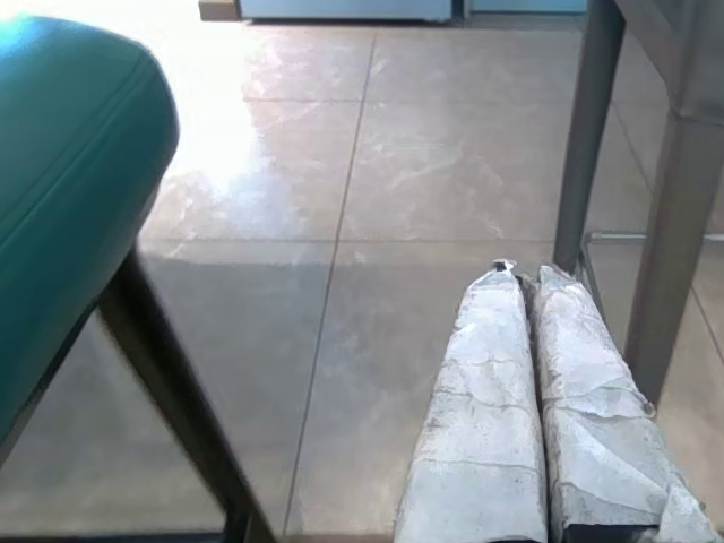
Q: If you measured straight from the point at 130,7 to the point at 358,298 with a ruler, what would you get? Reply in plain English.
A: distance from the point at 130,7 to the point at 358,298 is roughly 64 in
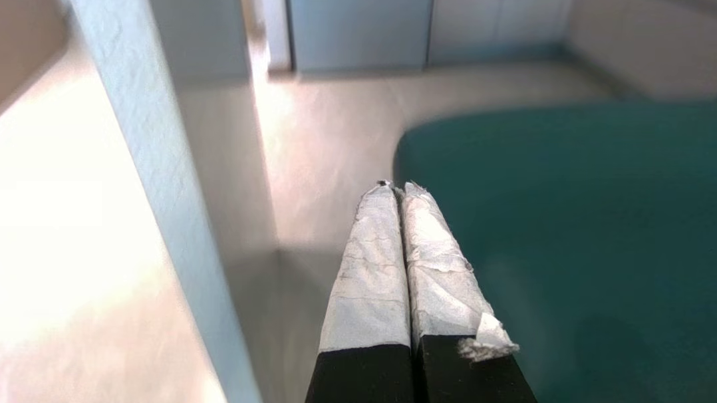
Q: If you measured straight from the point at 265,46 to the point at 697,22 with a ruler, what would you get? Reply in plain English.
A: distance from the point at 265,46 to the point at 697,22 is roughly 73 in
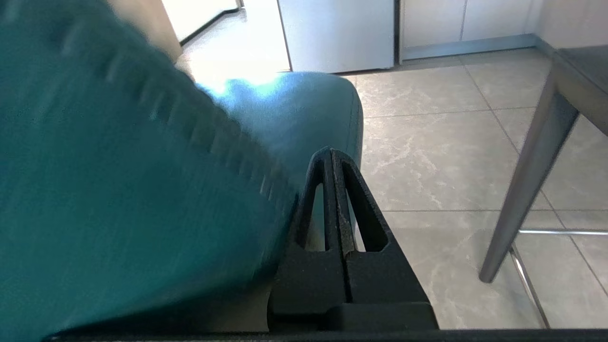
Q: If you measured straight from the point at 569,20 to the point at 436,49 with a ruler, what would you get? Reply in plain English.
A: distance from the point at 569,20 to the point at 436,49 is roughly 24 in
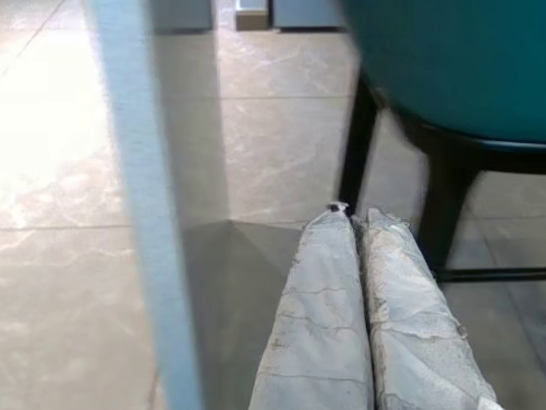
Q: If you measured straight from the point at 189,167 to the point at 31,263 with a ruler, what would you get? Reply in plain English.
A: distance from the point at 189,167 to the point at 31,263 is roughly 26 in
